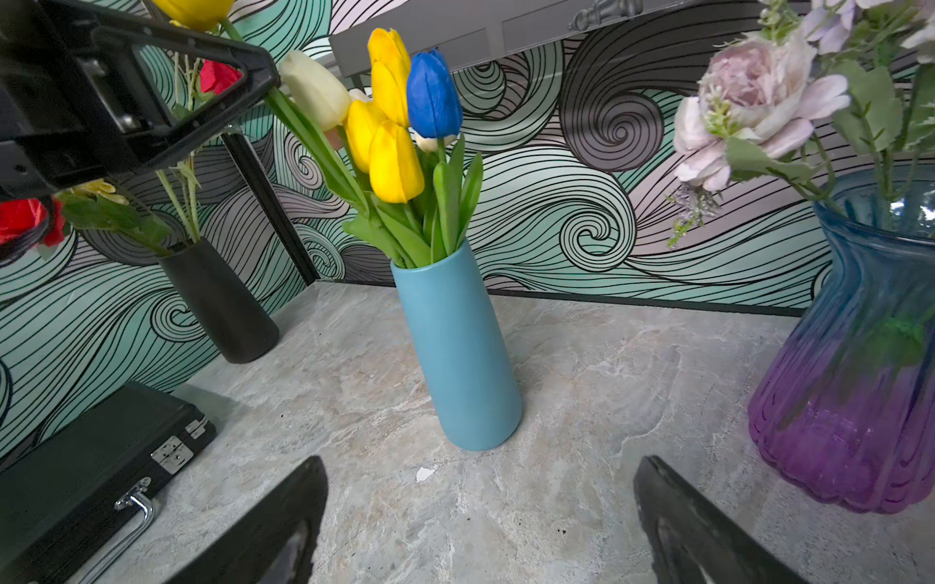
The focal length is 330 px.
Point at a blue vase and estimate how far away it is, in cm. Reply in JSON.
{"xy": [456, 354], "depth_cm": 29.0}
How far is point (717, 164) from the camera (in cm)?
17.7
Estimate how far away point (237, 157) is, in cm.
72.3
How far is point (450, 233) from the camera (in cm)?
25.4
